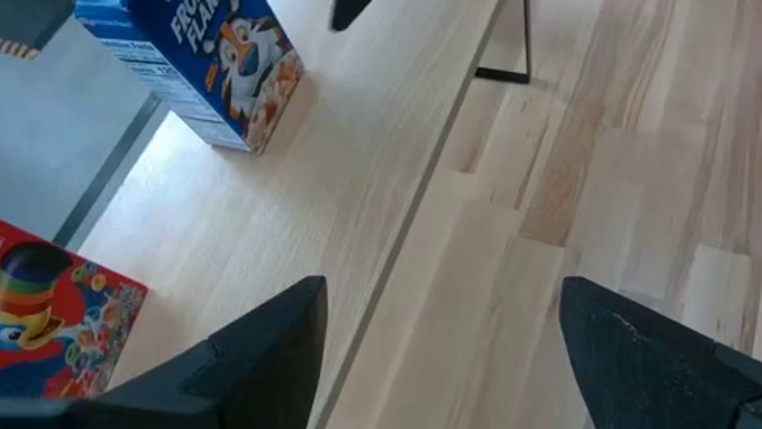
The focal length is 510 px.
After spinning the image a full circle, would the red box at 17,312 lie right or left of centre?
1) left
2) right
1) left

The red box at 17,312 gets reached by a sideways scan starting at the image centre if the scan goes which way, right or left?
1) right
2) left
2) left

